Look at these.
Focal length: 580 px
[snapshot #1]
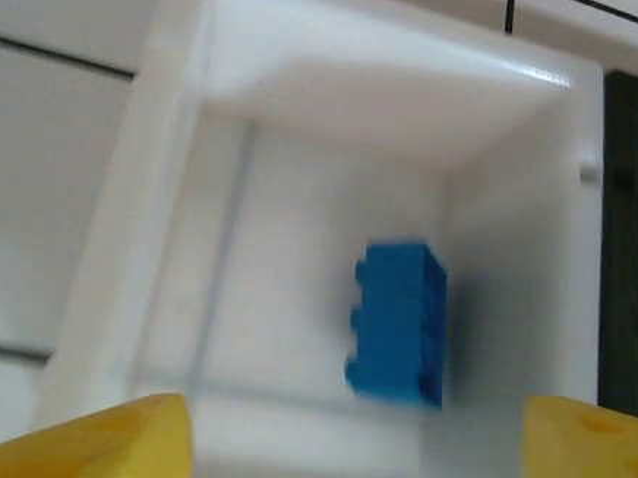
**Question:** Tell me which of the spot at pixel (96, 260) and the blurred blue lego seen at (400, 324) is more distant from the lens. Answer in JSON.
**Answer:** {"estimate": "blurred blue lego seen at (400, 324)"}

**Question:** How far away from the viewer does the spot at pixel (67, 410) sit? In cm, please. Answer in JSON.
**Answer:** {"estimate_cm": 11.4}

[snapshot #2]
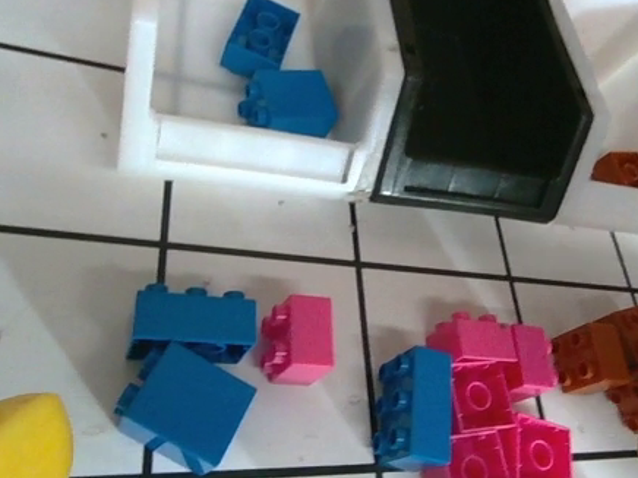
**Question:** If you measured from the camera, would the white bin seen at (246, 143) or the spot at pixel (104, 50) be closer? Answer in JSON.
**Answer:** {"estimate": "white bin seen at (246, 143)"}

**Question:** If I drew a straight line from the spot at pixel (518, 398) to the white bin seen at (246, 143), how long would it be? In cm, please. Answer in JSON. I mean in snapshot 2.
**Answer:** {"estimate_cm": 18.5}

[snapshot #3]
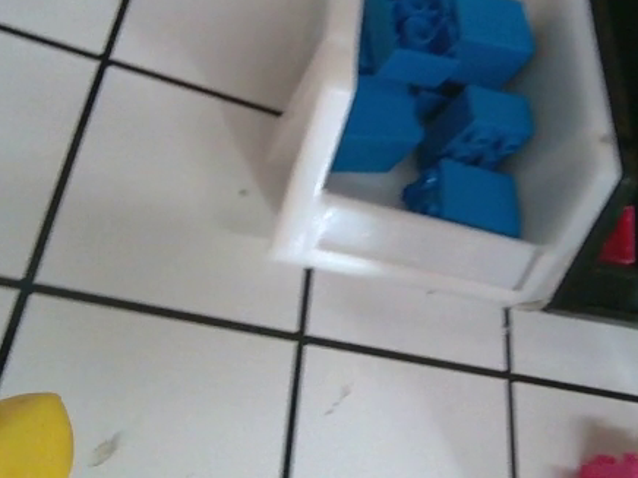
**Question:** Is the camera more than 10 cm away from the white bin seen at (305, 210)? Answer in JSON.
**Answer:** {"estimate": true}

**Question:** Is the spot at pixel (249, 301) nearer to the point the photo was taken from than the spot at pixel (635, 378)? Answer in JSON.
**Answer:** {"estimate": true}

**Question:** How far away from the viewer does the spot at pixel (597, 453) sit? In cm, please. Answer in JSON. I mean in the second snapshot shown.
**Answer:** {"estimate_cm": 30.9}

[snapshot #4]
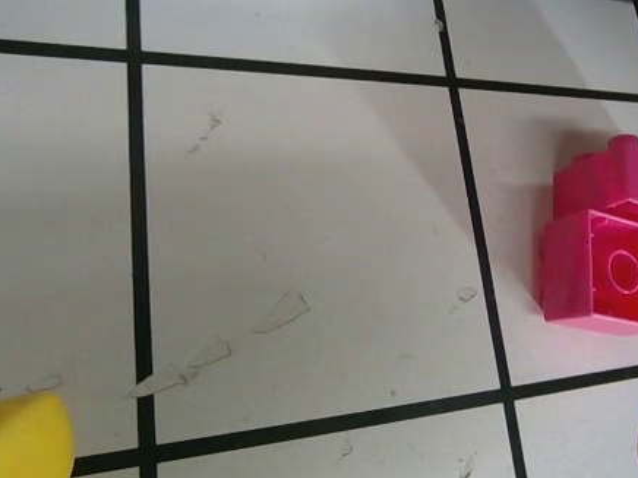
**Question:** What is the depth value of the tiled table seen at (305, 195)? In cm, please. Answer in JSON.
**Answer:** {"estimate_cm": 16.2}

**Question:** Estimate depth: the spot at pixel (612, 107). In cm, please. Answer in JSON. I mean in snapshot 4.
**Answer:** {"estimate_cm": 21.2}

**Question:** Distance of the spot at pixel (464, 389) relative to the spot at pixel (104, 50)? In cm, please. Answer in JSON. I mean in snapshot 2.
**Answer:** {"estimate_cm": 25.4}

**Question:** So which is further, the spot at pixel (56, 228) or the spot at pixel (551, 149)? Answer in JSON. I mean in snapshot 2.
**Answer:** {"estimate": "spot at pixel (551, 149)"}

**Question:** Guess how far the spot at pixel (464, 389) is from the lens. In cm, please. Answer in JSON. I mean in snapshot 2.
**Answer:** {"estimate_cm": 27.2}

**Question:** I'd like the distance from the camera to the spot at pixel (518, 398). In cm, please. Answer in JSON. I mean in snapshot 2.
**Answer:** {"estimate_cm": 29.2}

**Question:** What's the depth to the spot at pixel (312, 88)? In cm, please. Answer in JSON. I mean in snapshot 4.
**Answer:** {"estimate_cm": 17.0}

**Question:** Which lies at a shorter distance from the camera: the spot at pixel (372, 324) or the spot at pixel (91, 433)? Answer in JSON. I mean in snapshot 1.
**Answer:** {"estimate": "spot at pixel (91, 433)"}

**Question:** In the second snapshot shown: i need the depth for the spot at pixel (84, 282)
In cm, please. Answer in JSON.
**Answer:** {"estimate_cm": 25.4}

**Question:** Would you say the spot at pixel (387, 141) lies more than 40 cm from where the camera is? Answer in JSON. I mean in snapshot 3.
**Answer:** {"estimate": false}

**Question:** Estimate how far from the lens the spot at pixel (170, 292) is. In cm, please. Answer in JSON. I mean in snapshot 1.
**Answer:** {"estimate_cm": 19.4}

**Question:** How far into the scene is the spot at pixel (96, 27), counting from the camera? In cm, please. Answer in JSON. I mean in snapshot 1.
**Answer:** {"estimate_cm": 20.8}

